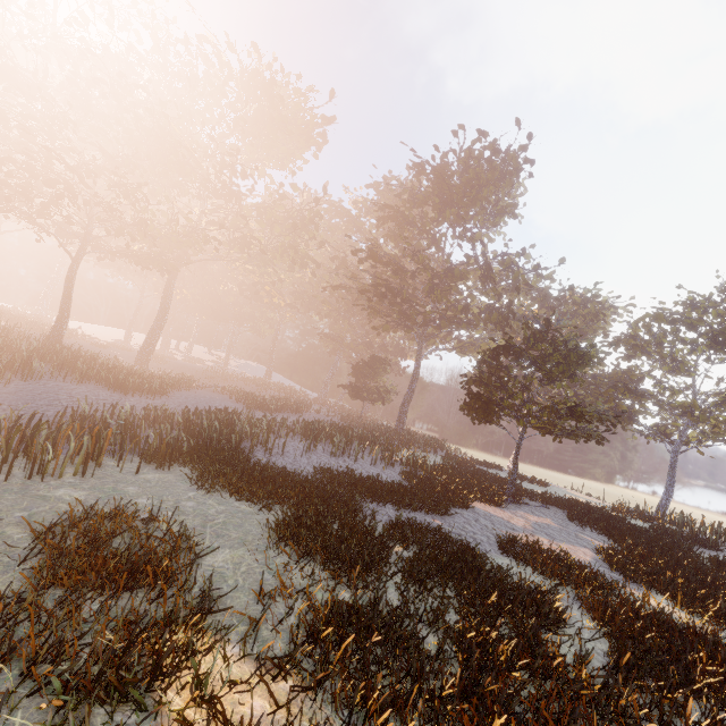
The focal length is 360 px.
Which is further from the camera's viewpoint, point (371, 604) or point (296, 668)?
point (371, 604)

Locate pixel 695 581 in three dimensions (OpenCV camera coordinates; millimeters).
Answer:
(10139, 6650, 11055)

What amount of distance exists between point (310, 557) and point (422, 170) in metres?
31.5

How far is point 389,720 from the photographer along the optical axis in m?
4.03

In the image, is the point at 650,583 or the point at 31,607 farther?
the point at 650,583

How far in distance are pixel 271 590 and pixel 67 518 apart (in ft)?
14.0

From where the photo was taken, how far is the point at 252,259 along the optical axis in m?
41.1

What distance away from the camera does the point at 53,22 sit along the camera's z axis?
1308 inches

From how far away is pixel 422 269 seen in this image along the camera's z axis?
90.6ft

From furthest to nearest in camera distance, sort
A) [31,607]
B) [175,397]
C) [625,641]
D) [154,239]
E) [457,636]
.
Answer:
[154,239]
[175,397]
[625,641]
[457,636]
[31,607]

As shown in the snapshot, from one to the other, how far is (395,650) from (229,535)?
407 cm

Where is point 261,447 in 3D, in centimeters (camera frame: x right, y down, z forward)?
(-457, 380, 1633)

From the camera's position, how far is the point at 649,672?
237 inches

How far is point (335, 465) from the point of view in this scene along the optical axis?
648 inches

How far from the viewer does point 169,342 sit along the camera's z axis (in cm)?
6375

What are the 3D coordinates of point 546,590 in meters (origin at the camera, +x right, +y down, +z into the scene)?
(4.08, 5.07, 8.09)

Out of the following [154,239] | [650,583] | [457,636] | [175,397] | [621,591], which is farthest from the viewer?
[154,239]

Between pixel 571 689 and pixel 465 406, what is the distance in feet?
47.3

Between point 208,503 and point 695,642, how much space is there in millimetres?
10462

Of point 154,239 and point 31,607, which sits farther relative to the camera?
point 154,239

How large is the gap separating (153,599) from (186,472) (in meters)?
7.09

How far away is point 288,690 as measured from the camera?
13.5 feet

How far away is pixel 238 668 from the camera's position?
168 inches
